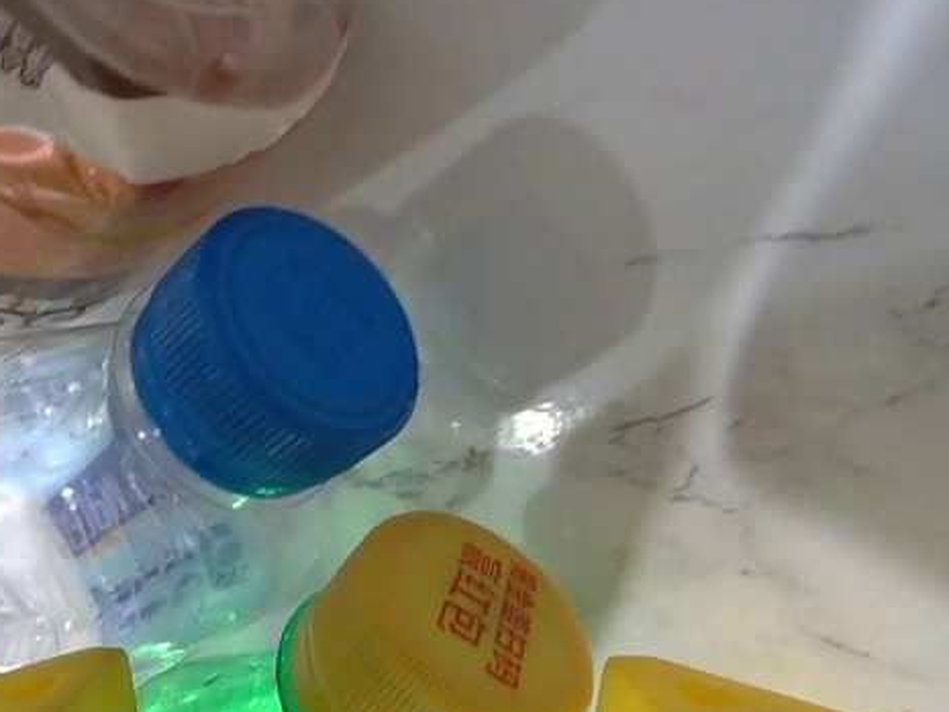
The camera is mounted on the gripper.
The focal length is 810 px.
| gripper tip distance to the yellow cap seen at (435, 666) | 0.6in |
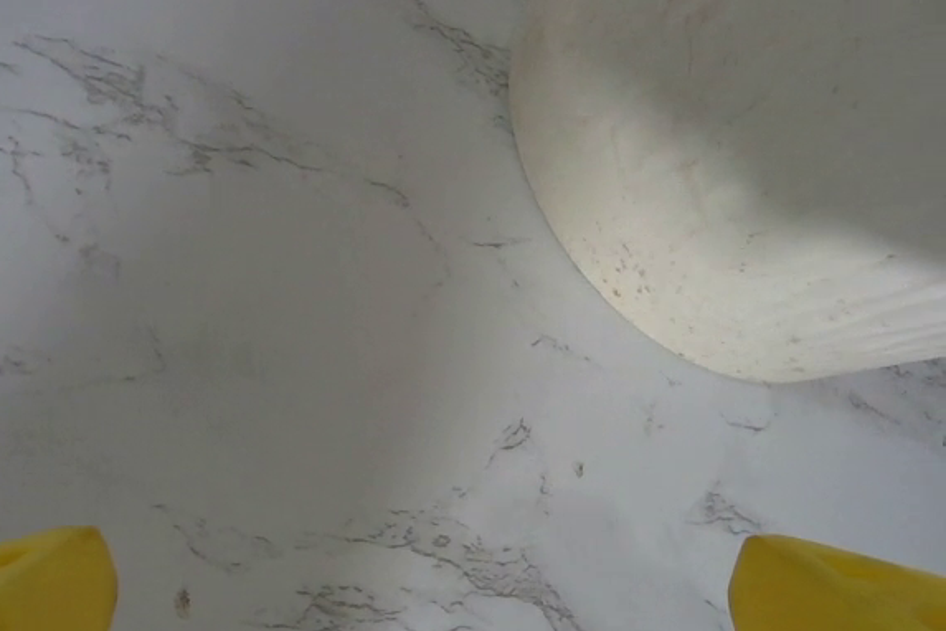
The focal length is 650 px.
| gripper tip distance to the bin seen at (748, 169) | 5.5in |
